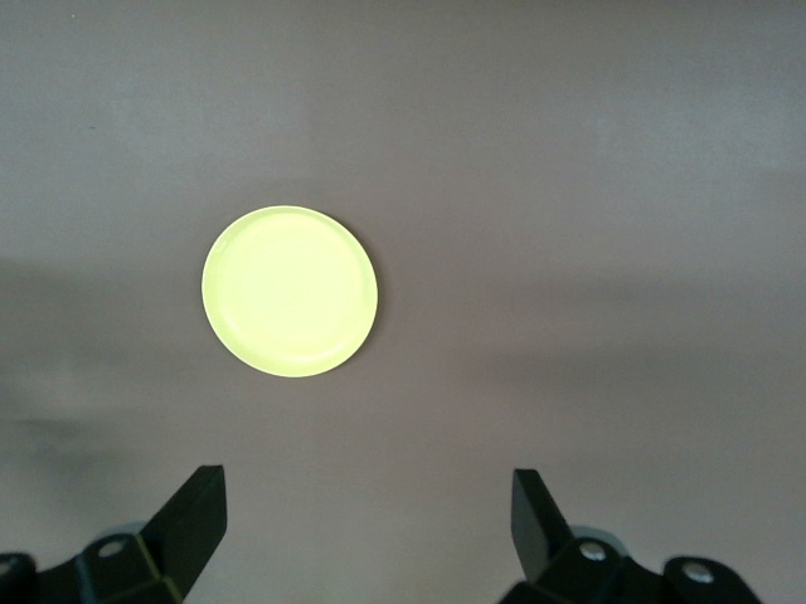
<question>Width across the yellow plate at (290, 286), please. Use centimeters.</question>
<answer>18.4 centimeters.</answer>
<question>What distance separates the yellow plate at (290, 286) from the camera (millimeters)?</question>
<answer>525 millimeters.</answer>
